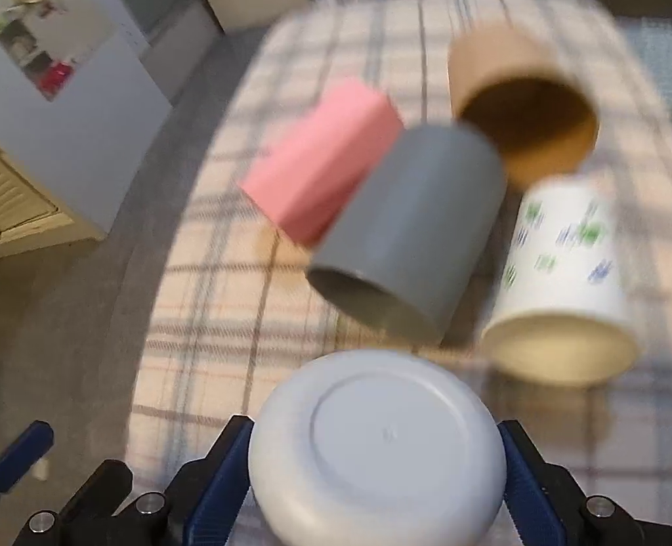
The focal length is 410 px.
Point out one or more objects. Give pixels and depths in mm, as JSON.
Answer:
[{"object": "plain white plastic cup", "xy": [376, 467], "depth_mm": 84}]

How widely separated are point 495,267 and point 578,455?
111mm

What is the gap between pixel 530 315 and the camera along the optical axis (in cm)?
13.8

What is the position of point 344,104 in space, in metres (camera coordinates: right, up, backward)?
(0.003, 0.099, -0.222)

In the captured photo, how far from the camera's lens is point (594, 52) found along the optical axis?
28.2cm

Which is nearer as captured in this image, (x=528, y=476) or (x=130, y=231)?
(x=528, y=476)

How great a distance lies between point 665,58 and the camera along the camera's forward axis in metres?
0.490

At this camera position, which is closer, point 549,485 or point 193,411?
point 549,485

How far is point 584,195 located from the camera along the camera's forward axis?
160 millimetres

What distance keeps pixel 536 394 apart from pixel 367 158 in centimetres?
15.5

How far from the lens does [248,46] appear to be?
4.972 feet

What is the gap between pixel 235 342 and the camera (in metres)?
0.236

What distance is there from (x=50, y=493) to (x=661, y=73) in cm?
172.9

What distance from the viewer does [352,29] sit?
14.98 inches

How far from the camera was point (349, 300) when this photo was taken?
21.5cm

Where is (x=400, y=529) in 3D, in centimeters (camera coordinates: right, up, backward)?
(1.2, -5.3, -7.1)

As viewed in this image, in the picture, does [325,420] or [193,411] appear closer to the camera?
[325,420]

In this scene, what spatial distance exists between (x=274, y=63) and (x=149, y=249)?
835mm
